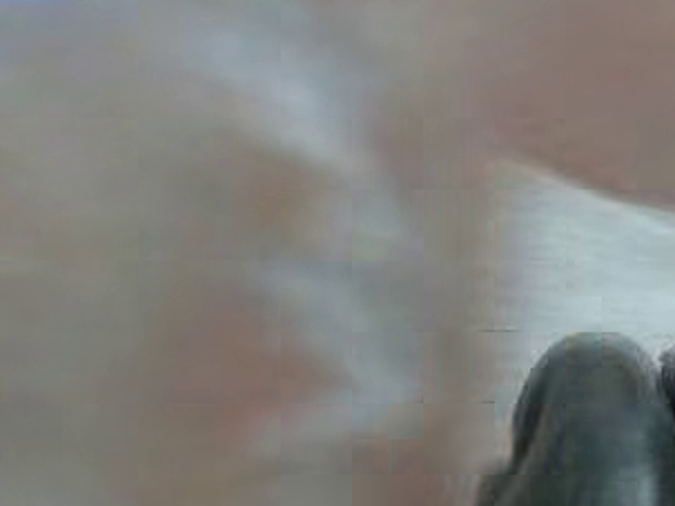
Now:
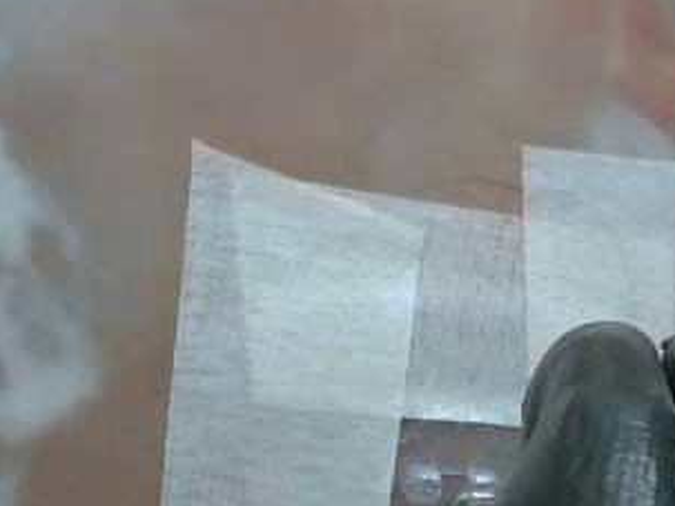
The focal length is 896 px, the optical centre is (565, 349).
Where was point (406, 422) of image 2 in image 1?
out of view
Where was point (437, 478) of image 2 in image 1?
out of view
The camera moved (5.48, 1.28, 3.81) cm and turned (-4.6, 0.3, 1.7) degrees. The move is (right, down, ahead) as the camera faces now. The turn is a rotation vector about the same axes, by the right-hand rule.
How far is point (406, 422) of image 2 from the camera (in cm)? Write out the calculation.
Match in image 1: out of view, so can't triangulate
Depth by eye: about 14.4 cm
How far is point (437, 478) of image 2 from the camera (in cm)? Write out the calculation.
Match in image 1: out of view, so can't triangulate
Depth by eye: about 14.7 cm
